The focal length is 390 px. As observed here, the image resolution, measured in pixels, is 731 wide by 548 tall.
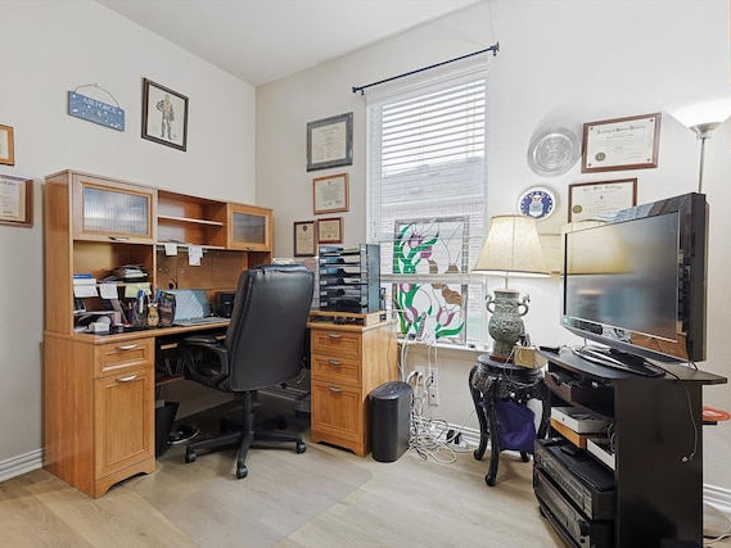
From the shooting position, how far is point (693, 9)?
6.29 feet

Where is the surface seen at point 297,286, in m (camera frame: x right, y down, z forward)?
(-0.39, 0.07, 2.21)

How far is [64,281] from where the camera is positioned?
202 centimetres

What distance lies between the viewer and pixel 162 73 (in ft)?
9.32

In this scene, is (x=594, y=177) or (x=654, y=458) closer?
(x=654, y=458)

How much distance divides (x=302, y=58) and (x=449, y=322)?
238 centimetres

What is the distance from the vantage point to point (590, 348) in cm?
181

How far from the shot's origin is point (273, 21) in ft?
8.66

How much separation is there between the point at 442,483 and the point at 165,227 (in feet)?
8.21

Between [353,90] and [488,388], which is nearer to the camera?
[488,388]

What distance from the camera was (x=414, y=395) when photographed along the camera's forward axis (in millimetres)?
2709

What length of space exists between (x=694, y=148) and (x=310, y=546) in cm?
256

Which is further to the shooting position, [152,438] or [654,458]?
[152,438]

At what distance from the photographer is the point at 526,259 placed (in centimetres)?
203

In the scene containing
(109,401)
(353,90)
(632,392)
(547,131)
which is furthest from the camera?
(353,90)

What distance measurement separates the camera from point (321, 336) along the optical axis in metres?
2.44

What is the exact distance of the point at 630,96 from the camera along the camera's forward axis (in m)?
2.08

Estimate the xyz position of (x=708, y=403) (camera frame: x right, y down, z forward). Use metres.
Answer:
(1.64, 0.62, 1.89)

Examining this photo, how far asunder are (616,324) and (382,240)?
5.38 feet

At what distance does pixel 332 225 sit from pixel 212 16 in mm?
1641

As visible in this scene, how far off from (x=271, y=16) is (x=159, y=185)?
1.44 metres

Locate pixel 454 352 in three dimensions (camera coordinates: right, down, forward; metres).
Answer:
(0.58, 0.52, 2.56)

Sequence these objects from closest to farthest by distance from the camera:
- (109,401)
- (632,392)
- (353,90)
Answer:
1. (632,392)
2. (109,401)
3. (353,90)
